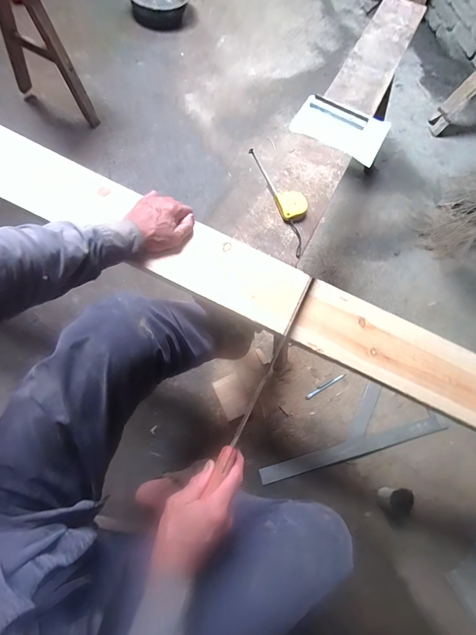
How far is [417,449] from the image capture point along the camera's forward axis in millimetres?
924

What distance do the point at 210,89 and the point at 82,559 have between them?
5.857ft

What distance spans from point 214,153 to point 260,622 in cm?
144.8

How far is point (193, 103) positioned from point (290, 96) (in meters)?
0.482

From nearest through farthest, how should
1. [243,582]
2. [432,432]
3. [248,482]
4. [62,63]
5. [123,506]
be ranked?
[243,582] → [123,506] → [248,482] → [432,432] → [62,63]

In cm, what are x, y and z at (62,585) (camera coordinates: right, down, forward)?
(-18.5, 28.2, 32.4)

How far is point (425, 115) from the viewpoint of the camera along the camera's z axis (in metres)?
1.524

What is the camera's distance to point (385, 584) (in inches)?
30.02

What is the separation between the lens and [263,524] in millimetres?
483

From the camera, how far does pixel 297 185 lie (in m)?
0.657

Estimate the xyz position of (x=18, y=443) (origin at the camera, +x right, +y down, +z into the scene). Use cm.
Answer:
(-25.2, 14.5, 35.3)

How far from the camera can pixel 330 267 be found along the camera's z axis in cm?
117.3

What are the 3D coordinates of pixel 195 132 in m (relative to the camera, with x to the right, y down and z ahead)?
(-0.189, -0.816, 1.365)

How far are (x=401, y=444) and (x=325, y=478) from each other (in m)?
0.254

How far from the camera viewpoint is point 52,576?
0.324m

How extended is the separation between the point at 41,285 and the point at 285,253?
40.3 centimetres

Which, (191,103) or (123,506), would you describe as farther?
(191,103)

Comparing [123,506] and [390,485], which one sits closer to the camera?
[123,506]

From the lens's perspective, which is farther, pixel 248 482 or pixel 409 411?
pixel 409 411

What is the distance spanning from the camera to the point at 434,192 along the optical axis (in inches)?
51.77

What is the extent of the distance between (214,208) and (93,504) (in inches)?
41.52

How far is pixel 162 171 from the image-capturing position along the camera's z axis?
1240 millimetres

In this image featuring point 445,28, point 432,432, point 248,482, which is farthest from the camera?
point 445,28
